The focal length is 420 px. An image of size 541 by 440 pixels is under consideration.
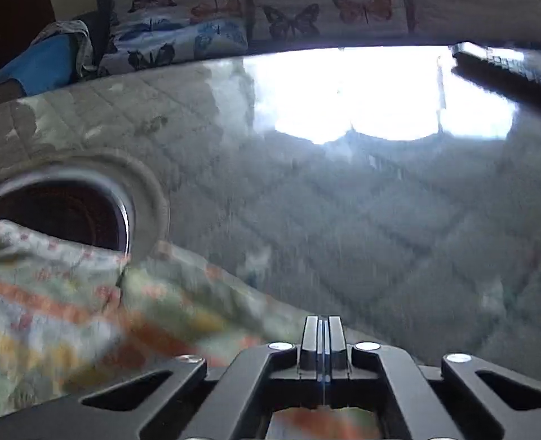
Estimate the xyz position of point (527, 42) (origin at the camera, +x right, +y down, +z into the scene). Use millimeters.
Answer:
(1007, -725, 1337)

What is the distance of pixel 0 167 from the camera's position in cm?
39.2

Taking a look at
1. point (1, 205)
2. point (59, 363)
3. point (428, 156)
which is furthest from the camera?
point (1, 205)

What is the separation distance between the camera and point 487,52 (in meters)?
0.395

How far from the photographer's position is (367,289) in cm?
21.1

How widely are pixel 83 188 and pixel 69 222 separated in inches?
1.59

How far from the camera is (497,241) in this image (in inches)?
8.63

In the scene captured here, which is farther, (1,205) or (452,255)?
(1,205)

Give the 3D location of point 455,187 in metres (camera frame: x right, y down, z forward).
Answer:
(0.123, -0.023, 0.260)

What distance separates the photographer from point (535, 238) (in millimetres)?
216

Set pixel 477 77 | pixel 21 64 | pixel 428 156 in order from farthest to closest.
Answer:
pixel 21 64, pixel 477 77, pixel 428 156

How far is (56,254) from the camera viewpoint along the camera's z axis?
10.47 inches

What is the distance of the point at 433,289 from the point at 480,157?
134 mm

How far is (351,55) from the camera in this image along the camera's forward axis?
0.456 metres

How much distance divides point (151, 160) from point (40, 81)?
132.9cm

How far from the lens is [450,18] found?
4.603 feet

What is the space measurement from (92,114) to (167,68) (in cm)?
12.4

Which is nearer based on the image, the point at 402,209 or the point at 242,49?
the point at 402,209

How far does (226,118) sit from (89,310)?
0.713 ft

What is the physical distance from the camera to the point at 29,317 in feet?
0.741

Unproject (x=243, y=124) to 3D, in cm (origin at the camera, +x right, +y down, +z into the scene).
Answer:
(-2.4, -8.3, 36.0)

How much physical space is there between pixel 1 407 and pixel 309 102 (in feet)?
1.110

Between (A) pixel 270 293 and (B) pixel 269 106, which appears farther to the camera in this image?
(B) pixel 269 106
